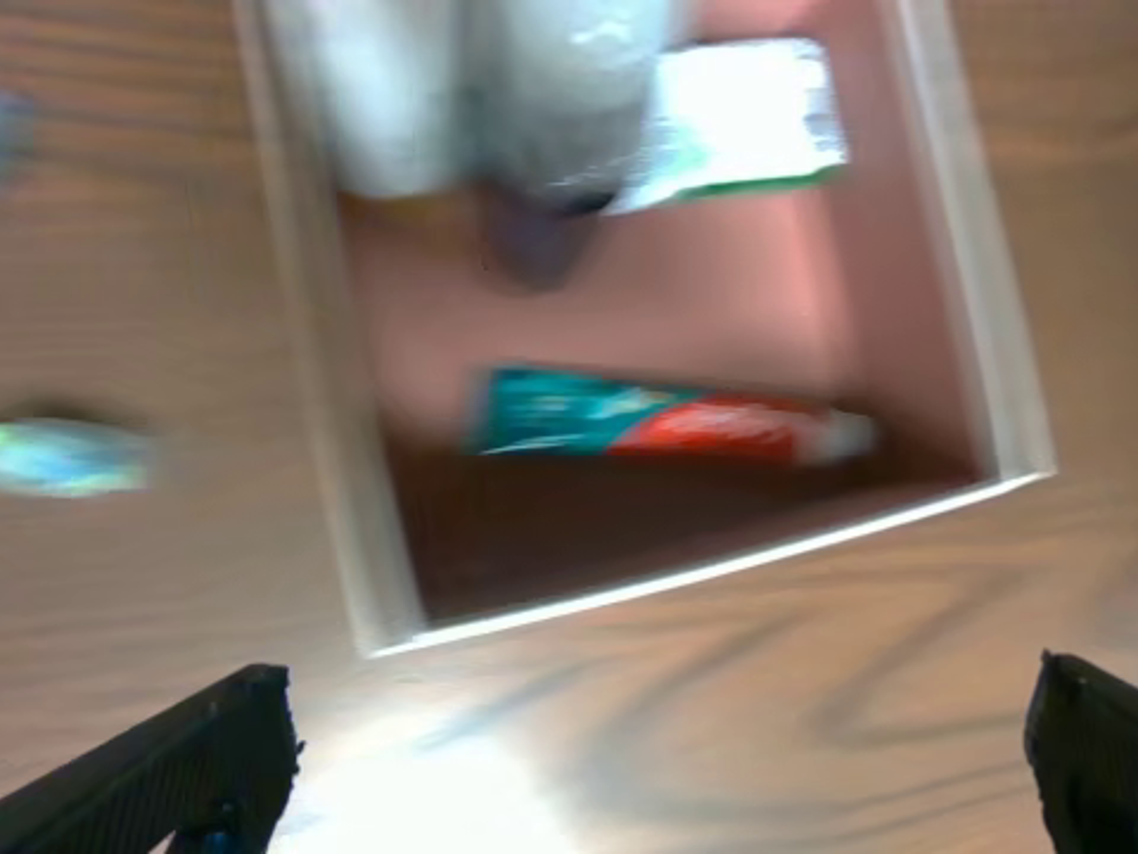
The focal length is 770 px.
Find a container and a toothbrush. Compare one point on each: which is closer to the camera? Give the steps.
Container: pixel (826, 295), depth ≈ 31.6 cm
Toothbrush: pixel (53, 459), depth ≈ 24.3 cm
Depths: 24.3 < 31.6
Answer: toothbrush
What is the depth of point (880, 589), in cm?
31.5
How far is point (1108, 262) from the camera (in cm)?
35.6
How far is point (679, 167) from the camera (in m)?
0.28
